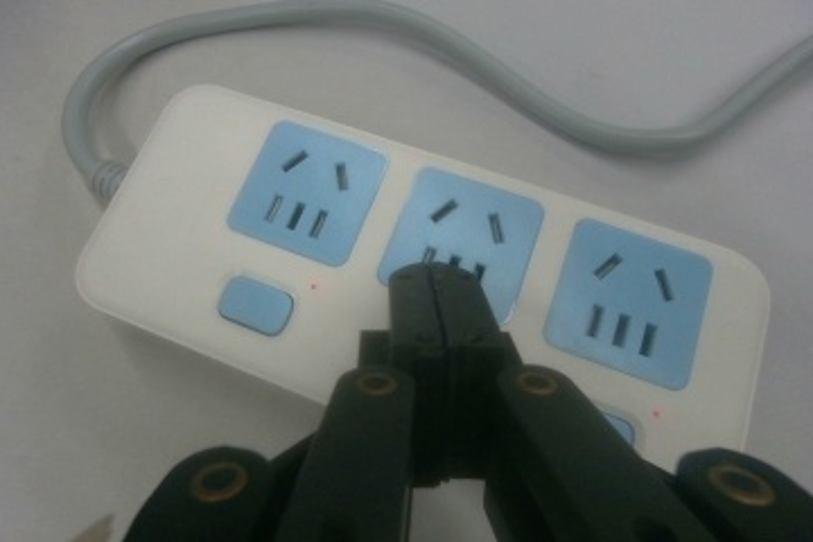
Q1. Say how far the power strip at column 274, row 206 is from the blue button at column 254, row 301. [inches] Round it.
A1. 1

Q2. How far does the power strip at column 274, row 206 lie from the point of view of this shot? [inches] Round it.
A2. 5

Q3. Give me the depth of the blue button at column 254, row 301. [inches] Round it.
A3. 5

